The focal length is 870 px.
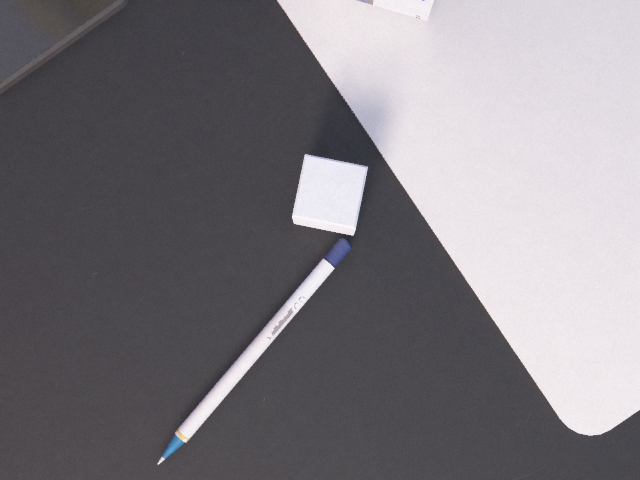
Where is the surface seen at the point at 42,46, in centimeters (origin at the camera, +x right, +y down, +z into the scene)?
(-13.0, -9.1, 40.9)

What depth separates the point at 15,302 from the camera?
406mm

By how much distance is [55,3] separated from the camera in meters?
0.411

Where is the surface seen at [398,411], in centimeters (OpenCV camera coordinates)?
(3.6, 7.9, 40.0)

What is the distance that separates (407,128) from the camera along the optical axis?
0.411m

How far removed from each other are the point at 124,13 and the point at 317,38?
0.307 ft

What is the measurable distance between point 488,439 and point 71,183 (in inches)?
8.96

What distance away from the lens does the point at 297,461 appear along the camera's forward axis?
39.8 centimetres

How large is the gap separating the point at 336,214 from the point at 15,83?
0.168m

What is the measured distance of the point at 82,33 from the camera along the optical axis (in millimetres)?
414

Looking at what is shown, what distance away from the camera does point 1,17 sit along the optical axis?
1.347 ft

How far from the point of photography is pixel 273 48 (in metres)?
0.417

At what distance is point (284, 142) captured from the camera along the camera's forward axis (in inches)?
16.25

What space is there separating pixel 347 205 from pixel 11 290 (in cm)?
16.2

